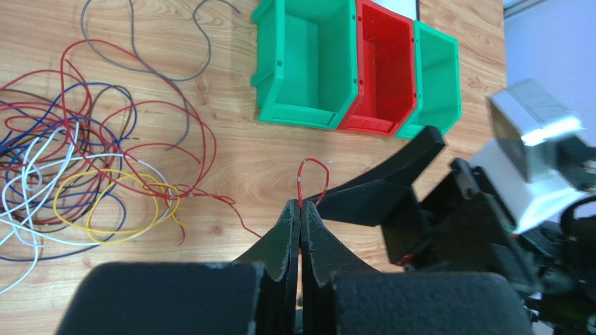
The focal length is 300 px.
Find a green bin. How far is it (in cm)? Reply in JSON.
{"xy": [305, 78], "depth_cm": 45.0}
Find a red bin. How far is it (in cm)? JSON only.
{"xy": [383, 105], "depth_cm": 50.8}
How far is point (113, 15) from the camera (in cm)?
32.5
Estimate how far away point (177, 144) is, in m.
0.352
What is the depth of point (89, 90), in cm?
30.9
